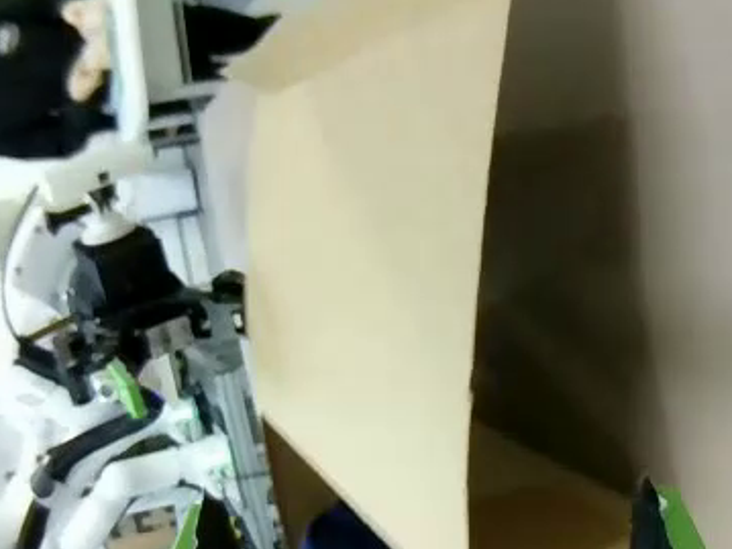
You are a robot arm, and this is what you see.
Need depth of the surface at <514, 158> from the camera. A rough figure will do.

Around 29cm.

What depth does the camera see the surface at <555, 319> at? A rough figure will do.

Around 29cm.

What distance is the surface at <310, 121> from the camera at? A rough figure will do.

Around 32cm.

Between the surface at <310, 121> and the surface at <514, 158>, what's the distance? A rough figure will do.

Around 9cm.

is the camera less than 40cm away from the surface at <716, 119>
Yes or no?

Yes.

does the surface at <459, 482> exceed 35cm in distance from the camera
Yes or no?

No.

